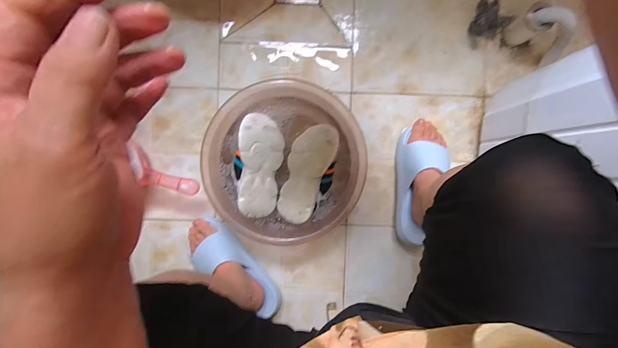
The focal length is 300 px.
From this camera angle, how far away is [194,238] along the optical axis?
646 mm

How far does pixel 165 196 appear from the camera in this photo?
0.678 metres

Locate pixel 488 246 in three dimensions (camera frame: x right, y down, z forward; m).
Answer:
(0.144, 0.058, 0.237)

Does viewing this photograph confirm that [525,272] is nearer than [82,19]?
No

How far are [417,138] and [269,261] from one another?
1.398 feet

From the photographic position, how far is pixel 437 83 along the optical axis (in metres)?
0.665

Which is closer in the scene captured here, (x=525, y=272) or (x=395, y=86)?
(x=525, y=272)

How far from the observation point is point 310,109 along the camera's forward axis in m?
0.606

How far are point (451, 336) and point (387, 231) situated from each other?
0.470 meters

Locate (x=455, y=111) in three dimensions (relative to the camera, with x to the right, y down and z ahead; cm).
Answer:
(33.0, -14.0, 66.6)

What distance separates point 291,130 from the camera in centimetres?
60.9

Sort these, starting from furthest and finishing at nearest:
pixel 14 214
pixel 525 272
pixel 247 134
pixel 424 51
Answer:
1. pixel 424 51
2. pixel 247 134
3. pixel 525 272
4. pixel 14 214

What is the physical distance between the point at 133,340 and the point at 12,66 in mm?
146

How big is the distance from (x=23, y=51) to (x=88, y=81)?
0.139 ft

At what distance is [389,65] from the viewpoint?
2.189ft

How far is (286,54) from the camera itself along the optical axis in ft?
2.203

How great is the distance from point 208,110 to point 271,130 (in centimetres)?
18.2

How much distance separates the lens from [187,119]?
2.222ft

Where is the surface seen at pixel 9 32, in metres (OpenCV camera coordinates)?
(-0.123, -0.058, 0.122)

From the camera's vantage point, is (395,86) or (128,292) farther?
(395,86)

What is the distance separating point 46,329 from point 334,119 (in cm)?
53.0

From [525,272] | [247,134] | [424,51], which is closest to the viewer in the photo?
[525,272]

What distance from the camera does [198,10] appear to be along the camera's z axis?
2.161 ft
